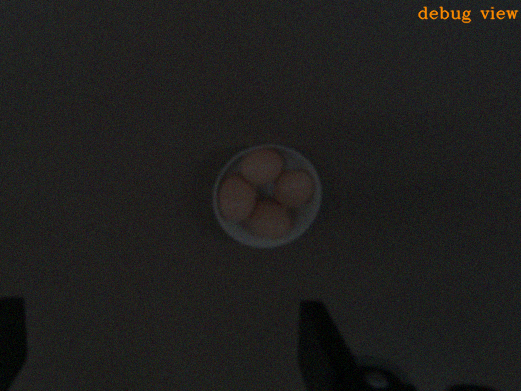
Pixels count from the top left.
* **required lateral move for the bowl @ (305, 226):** right
